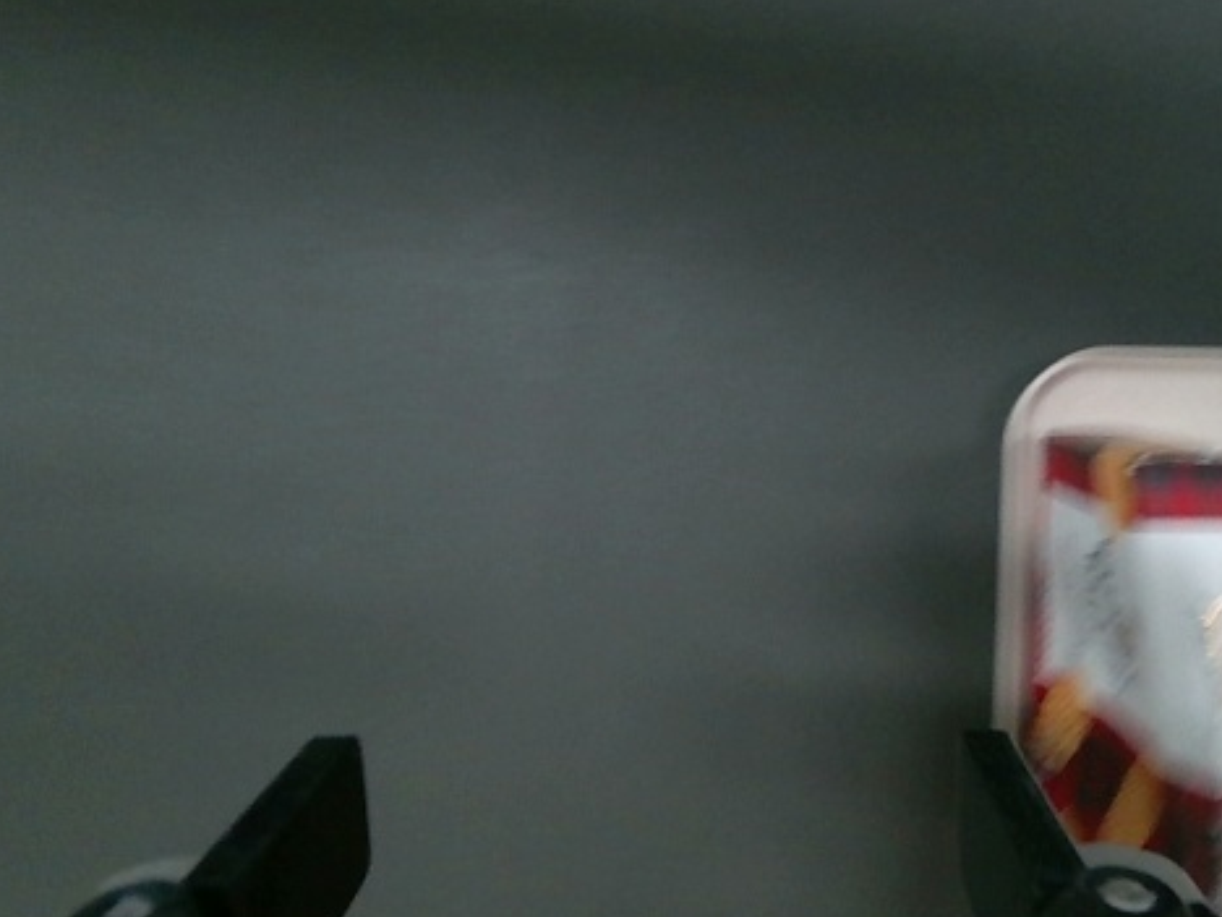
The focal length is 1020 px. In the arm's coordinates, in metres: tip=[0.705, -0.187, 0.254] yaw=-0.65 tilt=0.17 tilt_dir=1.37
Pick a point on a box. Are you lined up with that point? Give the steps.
Box: at (1144, 654)
Where the gripper would land: (738, 539)
Gap right in the image ≈ 0.130 m
Gap up in the image ≈ -0.023 m
Image right, in the arm's axes = (cos(yaw), sin(yaw)) = (cos(-0.65), sin(-0.65)) = (0.796, -0.605)
Image up, in the arm's axes = (-sin(yaw), cos(yaw)) = (0.605, 0.796)
Move = gap right × image right + gap up × image up = 0.130 × (0.796, -0.605) + (-0.023) × (0.605, 0.796) = (0.090, -0.097) m
Goal = tip + move = (0.705, -0.187) + (0.090, -0.097) = (0.795, -0.284) m
Length of the move = √(0.090² + (-0.097)²) = 0.132 m
Lined up (within 0.02 m)? 0.132 ≥ 0.02, so no
